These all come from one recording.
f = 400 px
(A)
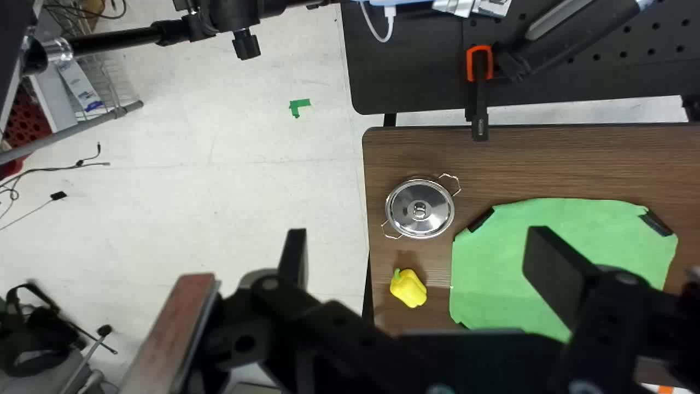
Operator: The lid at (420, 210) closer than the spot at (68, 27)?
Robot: Yes.
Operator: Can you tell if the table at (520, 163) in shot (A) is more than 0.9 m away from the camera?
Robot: No.
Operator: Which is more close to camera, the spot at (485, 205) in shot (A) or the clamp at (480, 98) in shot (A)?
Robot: The clamp at (480, 98) in shot (A).
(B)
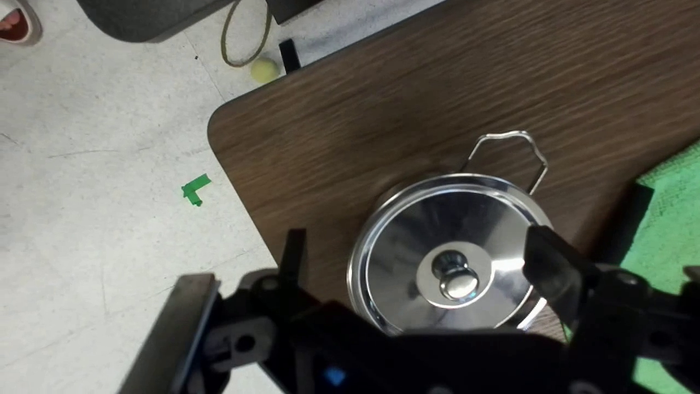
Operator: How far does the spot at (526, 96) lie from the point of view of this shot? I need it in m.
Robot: Approx. 0.20 m.
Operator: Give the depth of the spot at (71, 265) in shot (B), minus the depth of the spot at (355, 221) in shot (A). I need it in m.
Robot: -0.51 m.
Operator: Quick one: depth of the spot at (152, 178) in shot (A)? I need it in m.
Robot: Approx. 1.73 m.
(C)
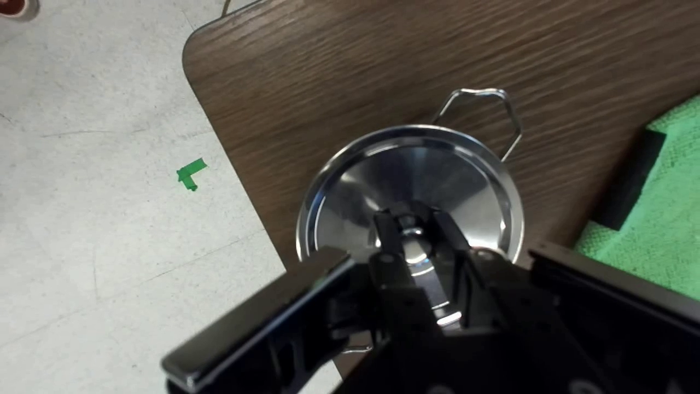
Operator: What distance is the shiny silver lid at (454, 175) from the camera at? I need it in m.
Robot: Approx. 0.18 m.
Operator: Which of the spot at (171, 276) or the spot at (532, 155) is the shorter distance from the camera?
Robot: The spot at (532, 155).
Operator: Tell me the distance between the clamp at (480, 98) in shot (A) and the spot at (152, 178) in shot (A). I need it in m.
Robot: Approx. 1.60 m.
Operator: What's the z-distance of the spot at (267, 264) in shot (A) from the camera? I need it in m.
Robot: Approx. 1.81 m.
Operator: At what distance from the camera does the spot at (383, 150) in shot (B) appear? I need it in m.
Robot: Approx. 0.21 m.
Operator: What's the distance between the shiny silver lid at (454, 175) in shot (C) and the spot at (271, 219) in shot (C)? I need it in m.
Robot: Approx. 0.10 m.
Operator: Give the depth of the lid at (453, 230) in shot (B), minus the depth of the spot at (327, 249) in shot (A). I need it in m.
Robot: -1.51 m.
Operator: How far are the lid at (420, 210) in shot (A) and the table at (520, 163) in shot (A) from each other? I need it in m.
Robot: Approx. 0.16 m.
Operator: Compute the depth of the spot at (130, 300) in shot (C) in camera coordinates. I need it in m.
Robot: Approx. 1.13 m.
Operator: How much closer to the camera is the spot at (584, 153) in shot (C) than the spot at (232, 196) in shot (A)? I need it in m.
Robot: 1.47 m.
